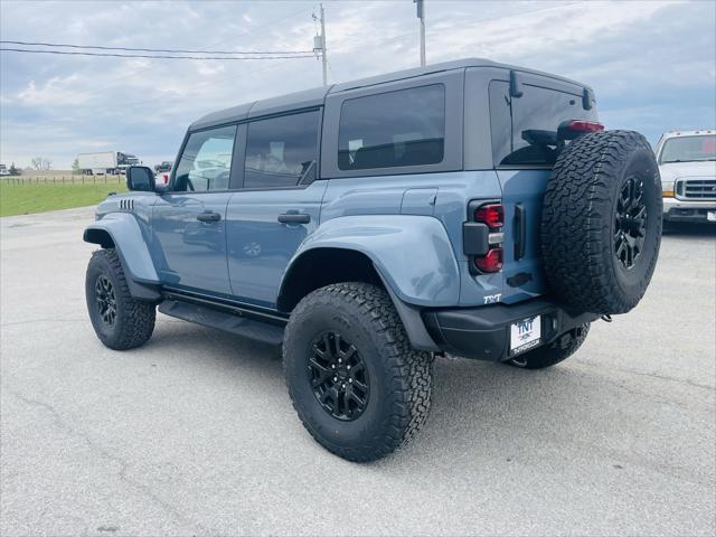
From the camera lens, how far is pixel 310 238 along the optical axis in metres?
3.21

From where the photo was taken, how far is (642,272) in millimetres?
3139

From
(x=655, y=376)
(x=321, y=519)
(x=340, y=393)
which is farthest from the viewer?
(x=655, y=376)

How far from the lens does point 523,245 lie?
286 cm

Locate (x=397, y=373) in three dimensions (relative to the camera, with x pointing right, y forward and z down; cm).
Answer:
(19, 276, 49)

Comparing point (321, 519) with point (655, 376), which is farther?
point (655, 376)

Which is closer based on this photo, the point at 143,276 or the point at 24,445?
the point at 24,445

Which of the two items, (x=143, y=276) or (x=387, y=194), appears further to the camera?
(x=143, y=276)

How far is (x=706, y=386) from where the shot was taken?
3.93 metres

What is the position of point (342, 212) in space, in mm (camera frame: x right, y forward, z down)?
(-82, 3178, -305)

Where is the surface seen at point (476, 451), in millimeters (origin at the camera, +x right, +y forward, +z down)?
(629, 3135, 975)

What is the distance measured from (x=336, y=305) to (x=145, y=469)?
4.22 feet

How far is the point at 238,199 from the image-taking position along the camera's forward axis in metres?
3.94

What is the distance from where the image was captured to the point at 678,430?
3.29 metres

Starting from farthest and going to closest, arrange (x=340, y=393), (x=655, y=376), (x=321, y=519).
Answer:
(x=655, y=376), (x=340, y=393), (x=321, y=519)

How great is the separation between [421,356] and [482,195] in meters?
0.84

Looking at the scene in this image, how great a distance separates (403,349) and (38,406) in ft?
8.56

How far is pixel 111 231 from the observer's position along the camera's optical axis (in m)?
4.92

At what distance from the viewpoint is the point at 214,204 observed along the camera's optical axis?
13.6 ft

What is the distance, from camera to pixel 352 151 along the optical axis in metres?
3.33

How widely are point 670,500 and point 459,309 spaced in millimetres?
1248

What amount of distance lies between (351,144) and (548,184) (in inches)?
43.9

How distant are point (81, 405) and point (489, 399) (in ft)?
8.79
